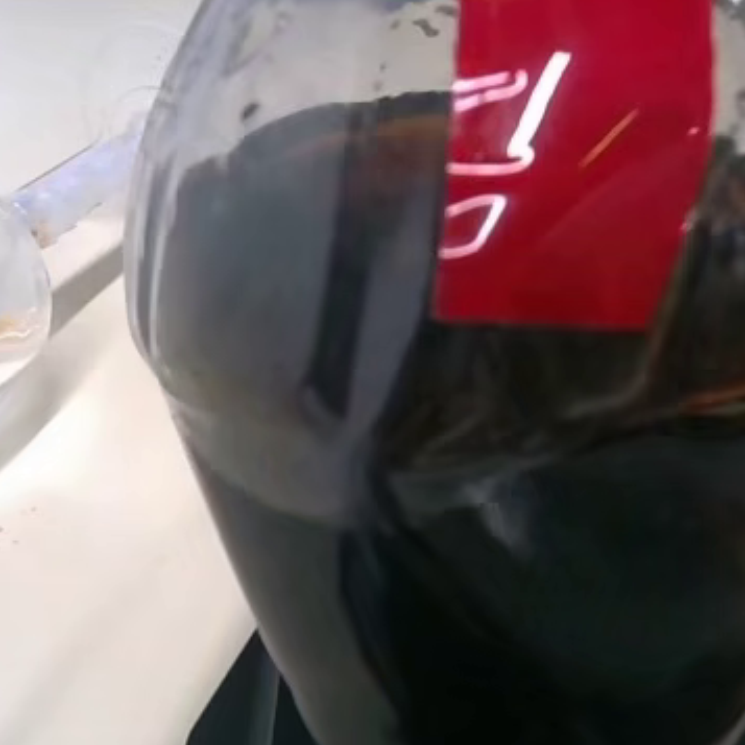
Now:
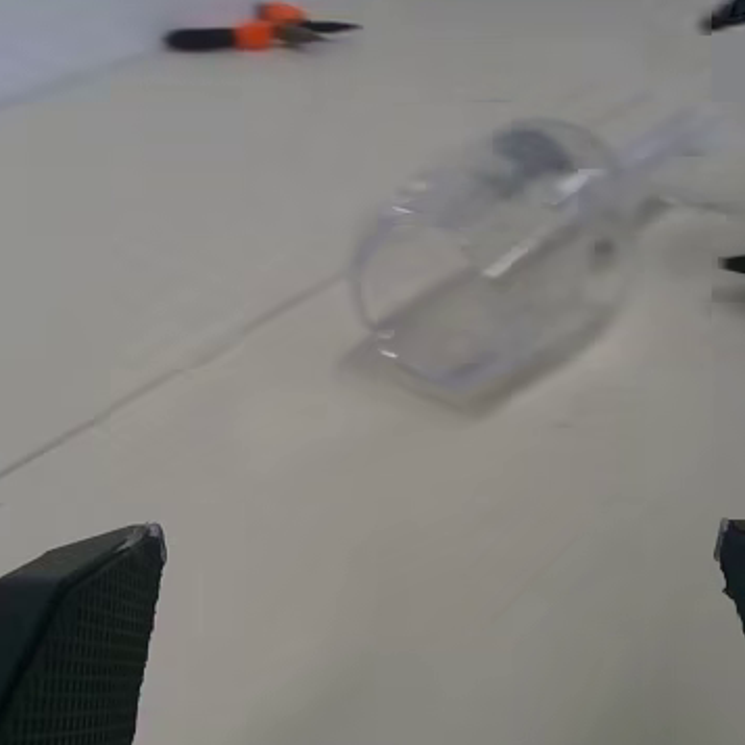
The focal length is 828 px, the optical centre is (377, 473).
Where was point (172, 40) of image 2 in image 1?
out of view
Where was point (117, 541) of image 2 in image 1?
on the gripper
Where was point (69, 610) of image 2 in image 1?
on the gripper
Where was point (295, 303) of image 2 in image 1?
out of view
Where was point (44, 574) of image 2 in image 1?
on the gripper
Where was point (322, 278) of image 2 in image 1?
out of view
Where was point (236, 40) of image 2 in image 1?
out of view
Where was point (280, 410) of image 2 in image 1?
out of view
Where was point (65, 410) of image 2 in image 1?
out of view
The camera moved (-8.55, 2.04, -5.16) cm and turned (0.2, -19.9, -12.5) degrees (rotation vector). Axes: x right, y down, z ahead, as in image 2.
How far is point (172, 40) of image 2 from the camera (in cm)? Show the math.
Same point in image 1: out of view, so can't triangulate
Estimated depth ~ 63.7 cm
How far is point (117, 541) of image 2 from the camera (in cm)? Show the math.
Same point in image 1: it moves with the camera, so can't triangulate
Estimated depth ~ 9.1 cm
